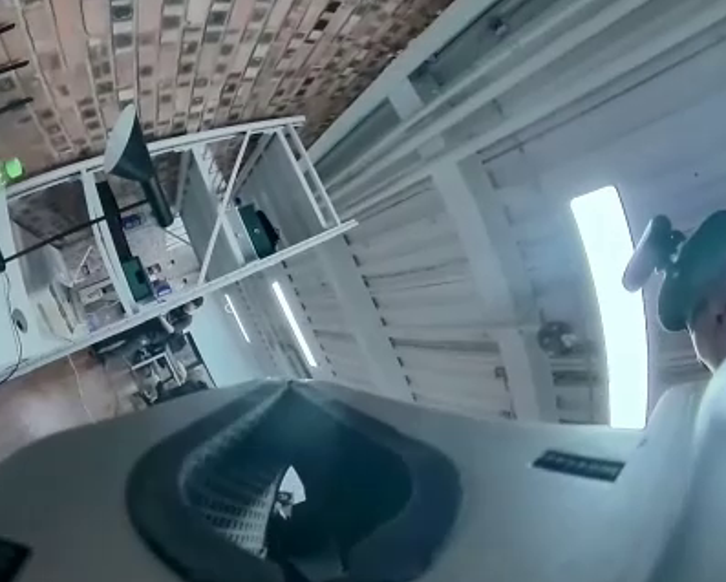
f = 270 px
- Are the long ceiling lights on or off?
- Switched on
- How far is pixel 470,163 from me, looking through this camera?
- approx. 1.67 meters
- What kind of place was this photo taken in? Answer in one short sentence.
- It is an indoor workspace with a brick wall.
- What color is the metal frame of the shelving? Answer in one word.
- White
- distance camera the lamp located at 138,169
- approx. 0.42 meters
